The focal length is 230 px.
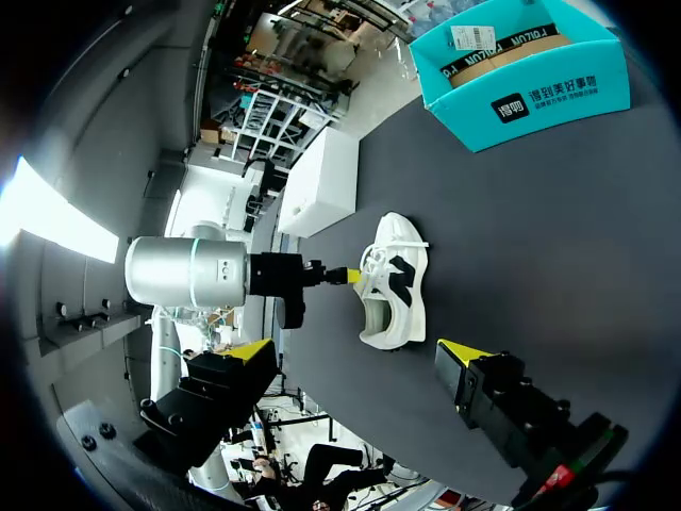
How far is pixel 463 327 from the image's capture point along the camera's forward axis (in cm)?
34.8

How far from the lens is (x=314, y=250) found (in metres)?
0.900

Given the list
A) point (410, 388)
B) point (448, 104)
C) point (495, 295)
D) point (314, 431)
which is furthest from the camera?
point (314, 431)

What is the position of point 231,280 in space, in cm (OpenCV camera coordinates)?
(-16.0, 2.4, 25.4)

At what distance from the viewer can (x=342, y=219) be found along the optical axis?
75.5 cm

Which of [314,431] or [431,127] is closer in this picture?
[431,127]

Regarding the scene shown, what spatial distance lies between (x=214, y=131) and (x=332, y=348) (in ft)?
15.799

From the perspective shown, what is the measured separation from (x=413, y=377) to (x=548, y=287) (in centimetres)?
31.4

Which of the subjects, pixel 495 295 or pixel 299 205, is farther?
pixel 299 205

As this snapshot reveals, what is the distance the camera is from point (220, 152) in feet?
12.903

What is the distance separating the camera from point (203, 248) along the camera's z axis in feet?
0.796

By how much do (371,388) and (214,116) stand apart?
12.954 feet

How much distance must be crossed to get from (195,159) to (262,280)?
540.5cm

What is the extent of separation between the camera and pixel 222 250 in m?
0.258

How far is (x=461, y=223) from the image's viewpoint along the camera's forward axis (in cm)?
38.5

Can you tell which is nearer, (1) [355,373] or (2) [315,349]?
(1) [355,373]

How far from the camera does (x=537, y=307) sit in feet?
0.807

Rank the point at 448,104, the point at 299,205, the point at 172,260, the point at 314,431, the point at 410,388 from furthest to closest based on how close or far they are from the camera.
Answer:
the point at 314,431
the point at 299,205
the point at 410,388
the point at 448,104
the point at 172,260

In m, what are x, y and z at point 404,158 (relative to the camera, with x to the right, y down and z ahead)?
(0.129, -0.276, 0.541)

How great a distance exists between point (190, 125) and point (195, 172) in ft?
3.725

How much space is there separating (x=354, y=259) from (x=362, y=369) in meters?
0.315

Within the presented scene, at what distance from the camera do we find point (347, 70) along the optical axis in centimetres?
329.5

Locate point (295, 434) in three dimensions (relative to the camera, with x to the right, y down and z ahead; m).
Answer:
(-0.958, 2.705, 2.629)
